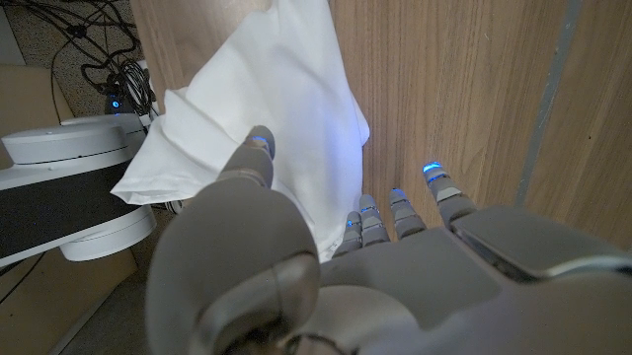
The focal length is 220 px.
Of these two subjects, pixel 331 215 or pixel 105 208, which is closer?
pixel 331 215

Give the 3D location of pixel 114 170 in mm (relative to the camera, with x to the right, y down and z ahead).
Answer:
(-393, -33, 424)

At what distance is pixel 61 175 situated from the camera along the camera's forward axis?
14.50 inches

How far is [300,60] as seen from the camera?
0.173 metres

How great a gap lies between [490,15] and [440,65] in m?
0.067

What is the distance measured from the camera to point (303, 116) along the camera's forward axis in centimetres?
19.3

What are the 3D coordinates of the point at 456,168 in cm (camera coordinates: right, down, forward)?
(19.0, -2.6, 29.8)

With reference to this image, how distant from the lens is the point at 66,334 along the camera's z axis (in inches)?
36.88

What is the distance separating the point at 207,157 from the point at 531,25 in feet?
1.253

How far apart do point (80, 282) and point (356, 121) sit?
1418mm

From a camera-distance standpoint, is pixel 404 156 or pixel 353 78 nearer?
pixel 353 78

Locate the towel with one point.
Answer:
(267, 99)

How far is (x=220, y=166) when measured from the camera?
214 millimetres

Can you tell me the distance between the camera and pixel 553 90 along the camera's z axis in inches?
11.07

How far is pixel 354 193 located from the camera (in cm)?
24.9

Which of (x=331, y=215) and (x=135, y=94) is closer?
(x=331, y=215)

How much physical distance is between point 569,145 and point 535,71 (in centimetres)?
12.5

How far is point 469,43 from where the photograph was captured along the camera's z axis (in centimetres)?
24.9
